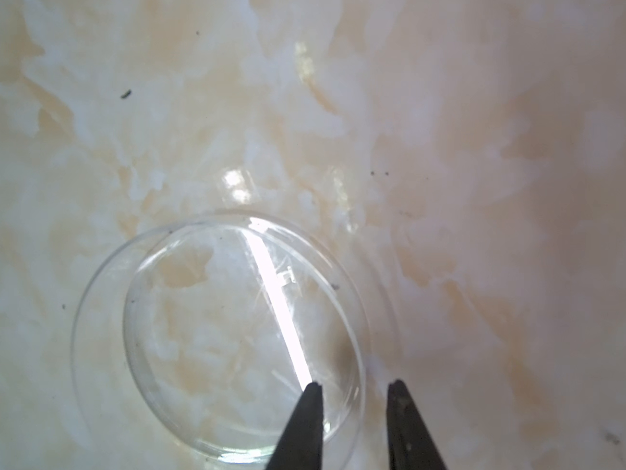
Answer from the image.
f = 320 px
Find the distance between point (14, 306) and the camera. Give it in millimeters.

136 mm

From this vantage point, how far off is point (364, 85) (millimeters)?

92 mm

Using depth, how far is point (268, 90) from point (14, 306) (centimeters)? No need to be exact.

12 cm

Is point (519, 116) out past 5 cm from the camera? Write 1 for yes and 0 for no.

1

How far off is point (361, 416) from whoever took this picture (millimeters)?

113 mm

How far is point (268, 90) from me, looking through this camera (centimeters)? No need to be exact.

10 cm

